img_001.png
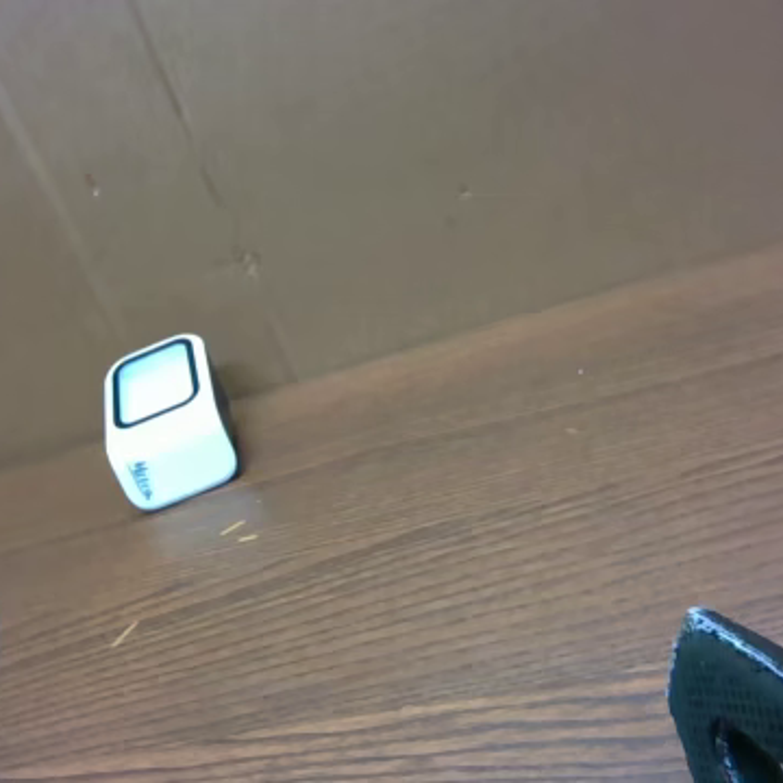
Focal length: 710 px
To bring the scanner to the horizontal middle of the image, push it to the right.
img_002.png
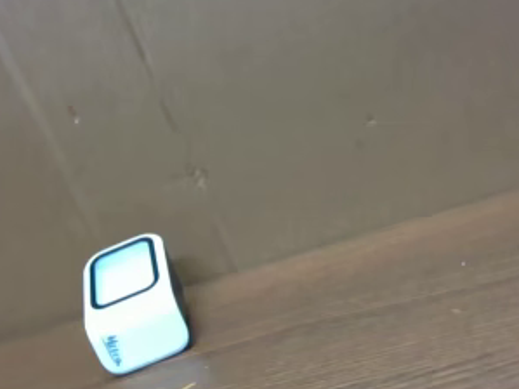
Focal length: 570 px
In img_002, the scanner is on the left.
